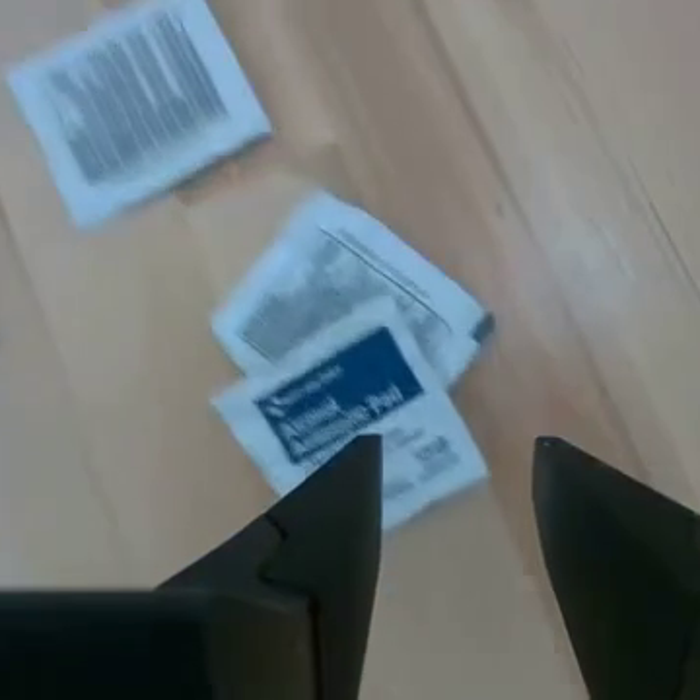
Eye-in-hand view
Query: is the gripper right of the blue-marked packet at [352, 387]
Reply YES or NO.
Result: YES
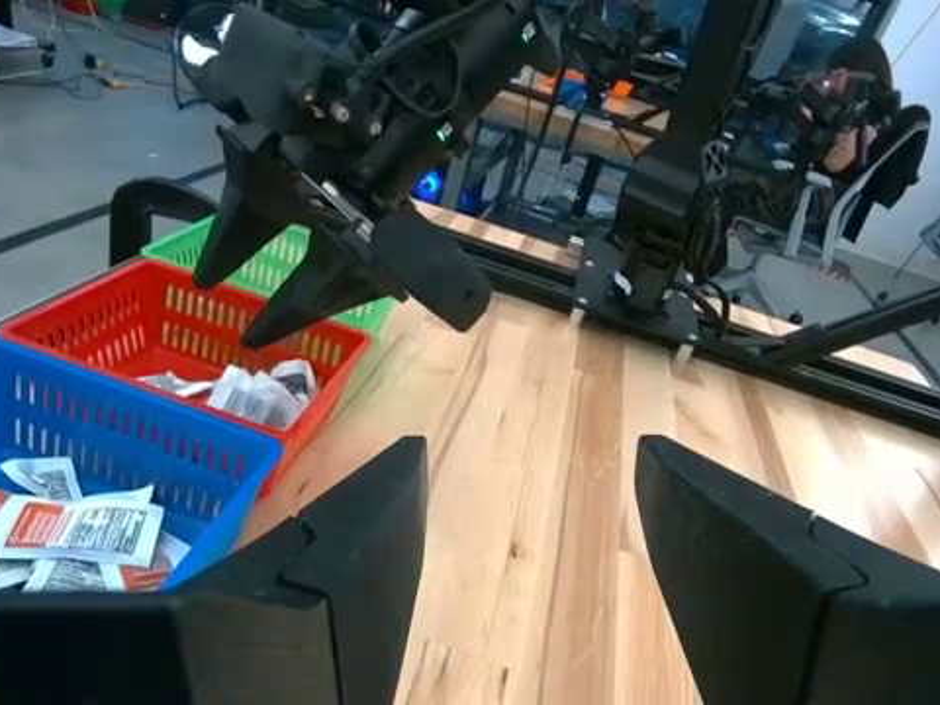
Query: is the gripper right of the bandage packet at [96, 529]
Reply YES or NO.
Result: YES
